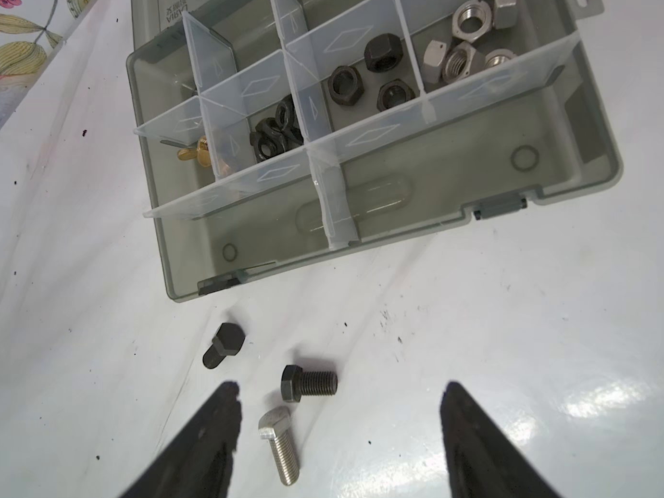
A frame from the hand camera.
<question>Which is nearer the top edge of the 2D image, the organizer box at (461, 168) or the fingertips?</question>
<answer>The organizer box at (461, 168).</answer>
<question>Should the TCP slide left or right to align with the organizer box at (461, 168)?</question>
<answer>Right.</answer>
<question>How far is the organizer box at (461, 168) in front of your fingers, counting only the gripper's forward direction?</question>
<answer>15.1 centimetres.</answer>
